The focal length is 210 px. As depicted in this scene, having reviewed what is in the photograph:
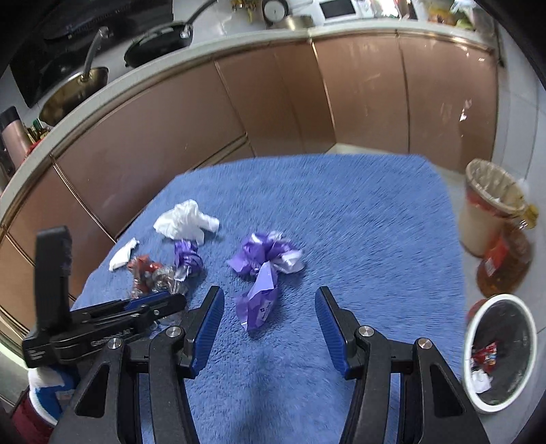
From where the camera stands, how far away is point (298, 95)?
2.587 ft

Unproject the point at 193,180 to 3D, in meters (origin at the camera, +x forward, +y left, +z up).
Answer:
(0.436, 0.170, 0.129)

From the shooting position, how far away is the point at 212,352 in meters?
0.168

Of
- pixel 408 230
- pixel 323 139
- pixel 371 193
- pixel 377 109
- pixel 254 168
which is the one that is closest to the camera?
pixel 408 230

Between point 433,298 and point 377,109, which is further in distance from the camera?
point 377,109

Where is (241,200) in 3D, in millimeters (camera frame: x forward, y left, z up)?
(314, 44, 57)

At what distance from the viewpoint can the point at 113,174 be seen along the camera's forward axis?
0.434 m

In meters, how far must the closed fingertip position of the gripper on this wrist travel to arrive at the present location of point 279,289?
0.066

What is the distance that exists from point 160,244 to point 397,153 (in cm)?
111.5

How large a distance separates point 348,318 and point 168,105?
2.137 feet

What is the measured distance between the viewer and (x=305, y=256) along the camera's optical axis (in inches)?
8.21

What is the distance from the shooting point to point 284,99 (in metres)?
0.746

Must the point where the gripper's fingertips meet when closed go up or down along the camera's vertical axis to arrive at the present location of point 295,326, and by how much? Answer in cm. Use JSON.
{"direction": "down", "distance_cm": 3.8}

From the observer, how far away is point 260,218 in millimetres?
271

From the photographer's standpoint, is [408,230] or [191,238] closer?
[408,230]

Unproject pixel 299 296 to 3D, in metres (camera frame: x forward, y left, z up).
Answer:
(0.182, -0.027, -0.052)

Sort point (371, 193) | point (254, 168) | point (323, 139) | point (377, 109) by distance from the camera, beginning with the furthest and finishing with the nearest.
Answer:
point (323, 139), point (377, 109), point (254, 168), point (371, 193)

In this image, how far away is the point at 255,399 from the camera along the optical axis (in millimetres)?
130

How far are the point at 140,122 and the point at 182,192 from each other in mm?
274

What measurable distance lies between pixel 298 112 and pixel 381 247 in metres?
0.866

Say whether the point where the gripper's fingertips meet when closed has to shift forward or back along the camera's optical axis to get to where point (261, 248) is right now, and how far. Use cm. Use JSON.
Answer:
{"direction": "forward", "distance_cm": 5.3}

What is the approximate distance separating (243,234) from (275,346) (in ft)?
0.475

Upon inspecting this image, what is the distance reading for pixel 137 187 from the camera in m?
0.502

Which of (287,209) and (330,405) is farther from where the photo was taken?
(287,209)

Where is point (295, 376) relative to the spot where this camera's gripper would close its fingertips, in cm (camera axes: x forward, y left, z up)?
(0.6, -1.9, -6.9)

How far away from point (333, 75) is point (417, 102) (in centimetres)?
43.5

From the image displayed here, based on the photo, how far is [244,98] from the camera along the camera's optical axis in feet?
2.051
